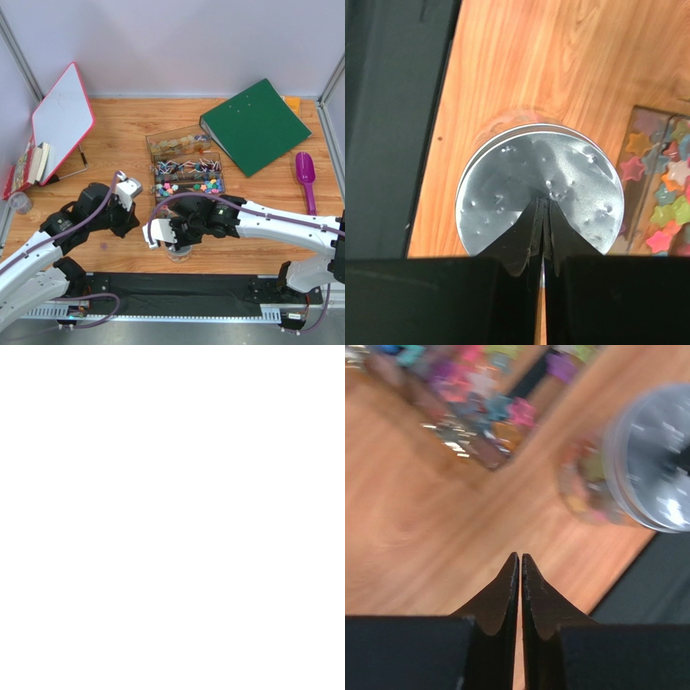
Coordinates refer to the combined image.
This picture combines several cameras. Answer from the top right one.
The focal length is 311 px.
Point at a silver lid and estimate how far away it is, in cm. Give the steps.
Position in the image: (539, 185)
Edge pixels: (457, 190), (621, 187)
Span in the image = sqrt((621 - 457)^2 + (190 - 187)^2) = 164 px
Physical span ≈ 8.0 cm
Depth = focal length * physical span / span in the image = 311 * 8.0 / 164 = 15.2 cm
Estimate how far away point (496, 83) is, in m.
0.23
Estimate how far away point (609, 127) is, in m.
0.25
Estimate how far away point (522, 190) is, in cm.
14.9
